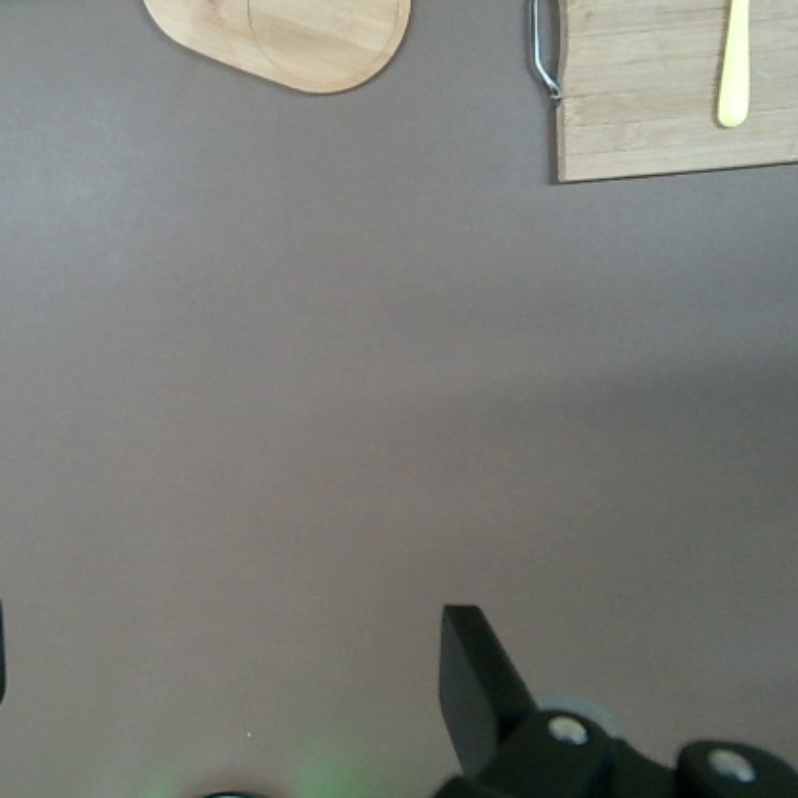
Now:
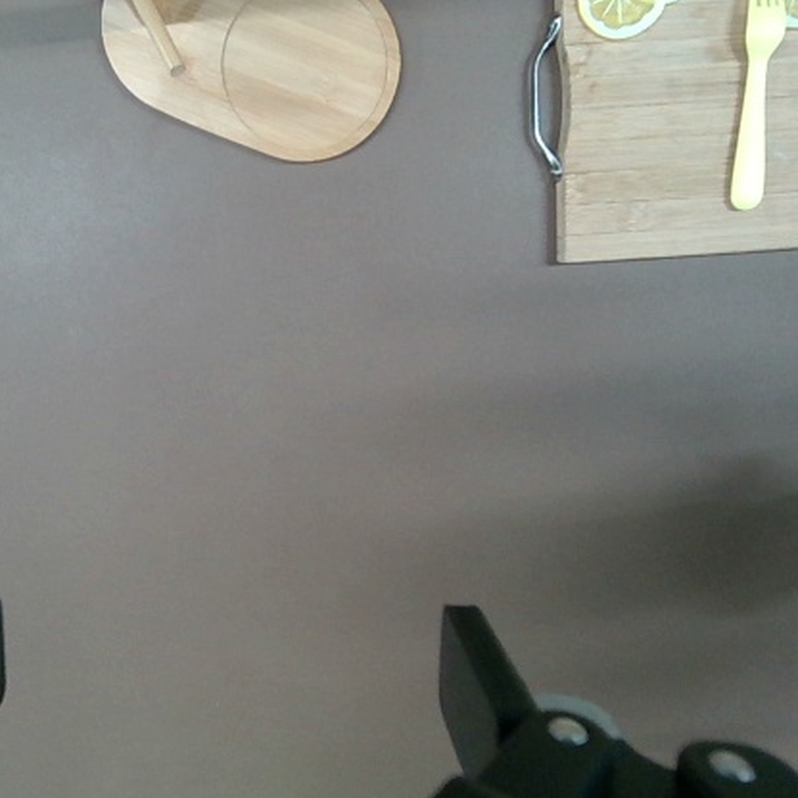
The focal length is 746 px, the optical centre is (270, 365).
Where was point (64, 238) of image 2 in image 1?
[106, 170]
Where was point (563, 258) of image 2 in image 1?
[563, 177]
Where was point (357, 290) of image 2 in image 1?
[375, 212]
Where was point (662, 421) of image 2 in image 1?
[659, 328]
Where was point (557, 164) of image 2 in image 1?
[556, 89]
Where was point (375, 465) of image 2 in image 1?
[393, 374]
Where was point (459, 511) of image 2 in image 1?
[472, 416]
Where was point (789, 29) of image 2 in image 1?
out of view
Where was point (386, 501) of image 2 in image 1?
[404, 408]
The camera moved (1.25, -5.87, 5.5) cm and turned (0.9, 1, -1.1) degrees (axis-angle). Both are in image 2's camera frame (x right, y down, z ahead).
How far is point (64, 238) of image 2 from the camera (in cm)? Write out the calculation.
Same point in image 1: (106, 170)
Lens distortion: small
With the camera's turn undone = (106, 170) rotated by (-0.9, -1, 1.1) degrees = (97, 178)
Parallax in y = 178 - 238 = -60 px
Pixels from centre = 178 - 365 = -187 px
Depth = (focal length * move down - pixels from centre * move ahead) / parallax = (746 * (-5.87) - (-187) * 5.5) / (-60) = (-4379.02 - (-1028.5)) / (-60) = -3350.52 / (-60) = 55.8 cm
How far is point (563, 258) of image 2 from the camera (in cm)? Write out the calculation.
Same point in image 1: (563, 177)
Lens distortion: small
With the camera's turn undone = (563, 177) rotated by (-0.9, -1, 1.1) degrees = (550, 196)
Parallax in y = 196 - 258 = -62 px
Pixels from centre = 196 - 365 = -169 px
Depth = (focal length * move down - pixels from centre * move ahead) / parallax = (746 * (-5.87) - (-169) * 5.5) / (-62) = (-4379.02 - (-929.5)) / (-62) = -3449.52 / (-62) = 55.6 cm
